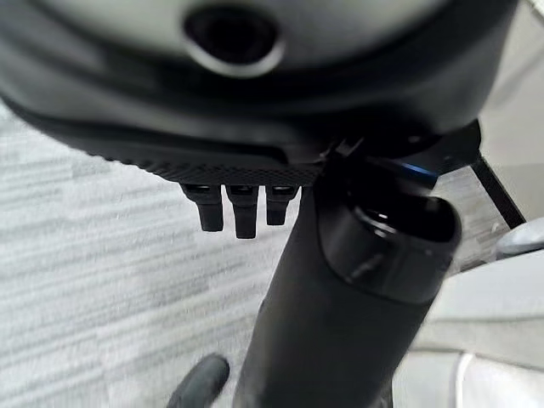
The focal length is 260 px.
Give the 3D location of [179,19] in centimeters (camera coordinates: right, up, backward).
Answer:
(-1.7, 3.1, -4.1)

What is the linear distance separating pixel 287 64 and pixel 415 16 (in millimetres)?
22

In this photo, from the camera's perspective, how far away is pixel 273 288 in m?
0.078

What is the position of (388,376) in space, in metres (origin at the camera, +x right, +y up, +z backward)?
(0.028, -0.044, -0.069)

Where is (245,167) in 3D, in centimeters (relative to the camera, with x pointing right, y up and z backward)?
(-1.1, 1.3, -7.1)

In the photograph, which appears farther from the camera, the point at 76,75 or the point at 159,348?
the point at 159,348

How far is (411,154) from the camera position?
2.38 inches

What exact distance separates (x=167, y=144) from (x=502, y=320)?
36.1cm

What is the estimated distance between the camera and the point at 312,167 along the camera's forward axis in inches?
2.76

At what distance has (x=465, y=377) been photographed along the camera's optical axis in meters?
0.312

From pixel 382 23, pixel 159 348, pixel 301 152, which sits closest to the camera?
pixel 382 23

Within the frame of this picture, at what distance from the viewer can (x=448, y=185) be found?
0.683m

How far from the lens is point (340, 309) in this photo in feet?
0.204

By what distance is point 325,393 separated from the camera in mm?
74

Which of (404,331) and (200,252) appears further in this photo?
(200,252)

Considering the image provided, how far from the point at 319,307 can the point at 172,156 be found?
0.053m

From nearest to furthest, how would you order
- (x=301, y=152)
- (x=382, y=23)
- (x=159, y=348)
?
(x=382, y=23) < (x=301, y=152) < (x=159, y=348)

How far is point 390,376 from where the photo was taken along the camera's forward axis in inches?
2.77

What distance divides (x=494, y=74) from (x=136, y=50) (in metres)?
0.084

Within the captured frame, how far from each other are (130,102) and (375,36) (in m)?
0.048

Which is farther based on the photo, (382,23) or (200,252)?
(200,252)

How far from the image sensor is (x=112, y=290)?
0.493 meters
